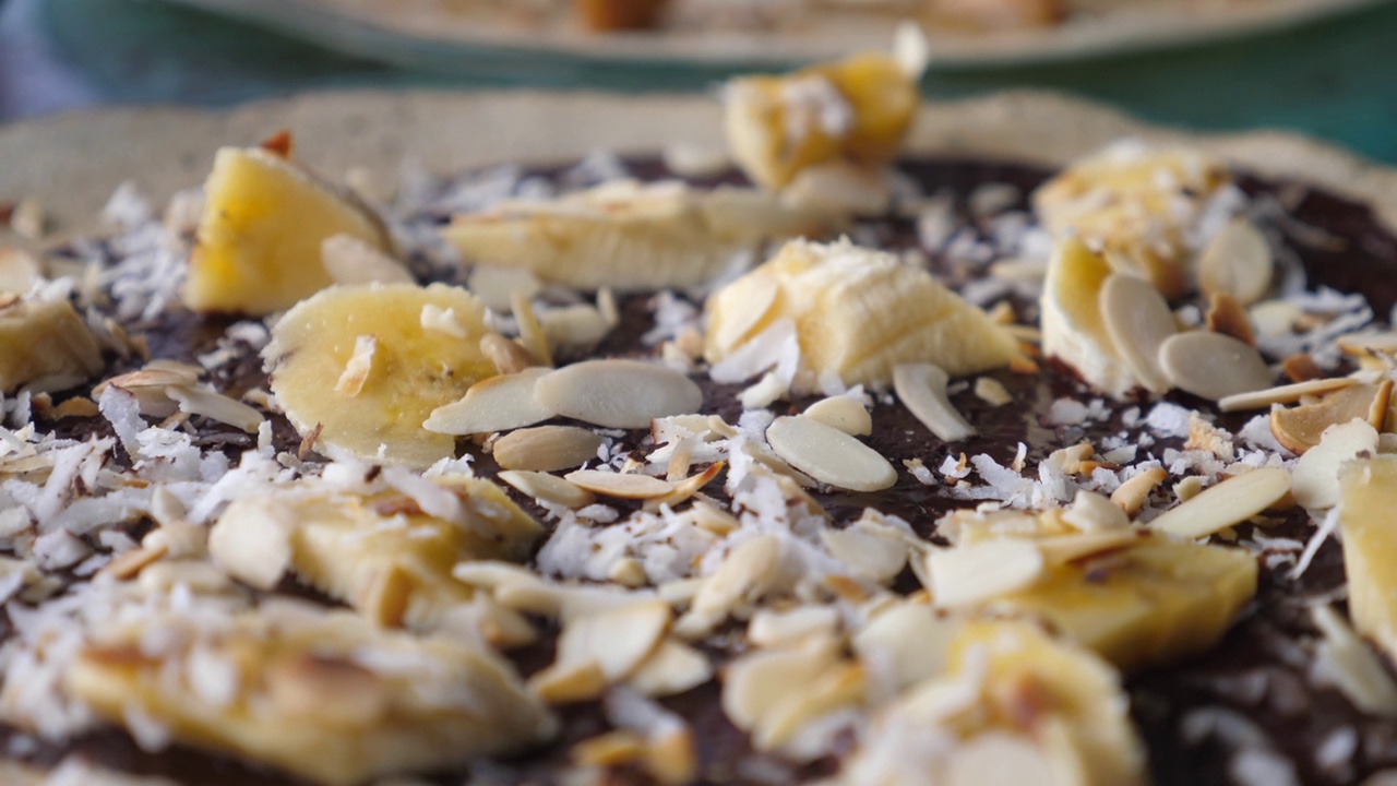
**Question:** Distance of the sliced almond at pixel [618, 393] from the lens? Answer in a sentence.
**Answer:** It's about 8.1 inches away.

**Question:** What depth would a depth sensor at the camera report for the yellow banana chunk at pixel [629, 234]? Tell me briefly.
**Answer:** About 9.3 inches.

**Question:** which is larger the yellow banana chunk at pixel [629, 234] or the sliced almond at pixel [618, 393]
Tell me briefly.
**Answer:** Looks like the yellow banana chunk.

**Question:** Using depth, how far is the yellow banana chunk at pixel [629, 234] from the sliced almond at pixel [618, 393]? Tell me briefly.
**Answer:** Estimated: 1.4 inches.

